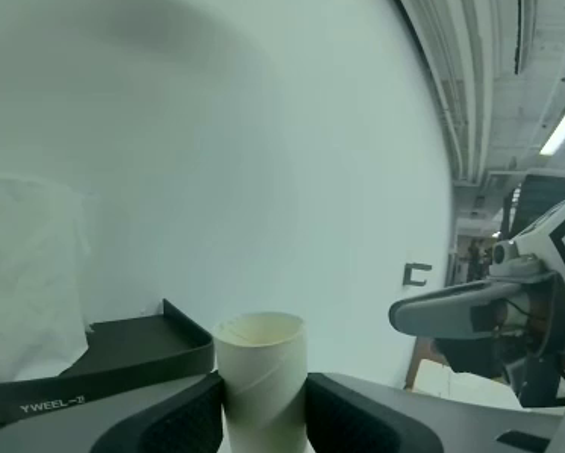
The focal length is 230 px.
> Less than 2 inches from the camera: is that where the roll at (x=267, y=417) is?
A) No
B) Yes
A
> Point (x=268, y=249) is how far from the camera?
A) 11.8 inches
B) 4.6 inches
C) 7.4 inches
A
> Looking at this photo, is point (x=421, y=355) farther from the camera than point (x=418, y=199)?
A) Yes
B) No
A
> I'm trying to figure out if point (x=90, y=347) or point (x=243, y=284) is closer to the camera. Which?
A) point (x=90, y=347)
B) point (x=243, y=284)
A
> What distance is point (x=418, y=268) from the camera at?
A) 19.5 inches
B) 76.6 inches
C) 9.8 inches
D) 38.6 inches
D
> How far from the camera would you say point (x=243, y=140) is?
A) 5.2 inches
B) 10.4 inches
C) 20.7 inches
B
